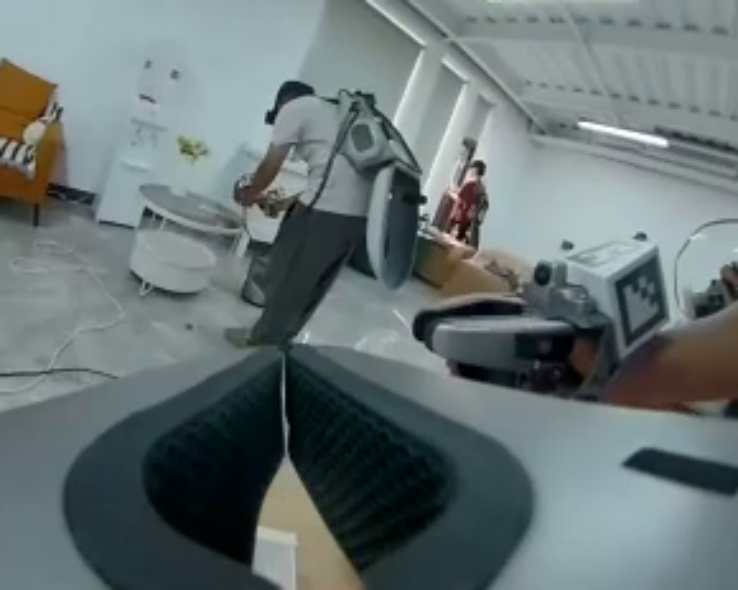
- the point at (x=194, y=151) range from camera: 1.74 metres
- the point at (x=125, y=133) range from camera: 1.90 metres
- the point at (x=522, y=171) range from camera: 5.81 metres
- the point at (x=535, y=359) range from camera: 0.28 metres
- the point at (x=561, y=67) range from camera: 3.87 metres
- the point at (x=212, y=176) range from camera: 2.75 metres
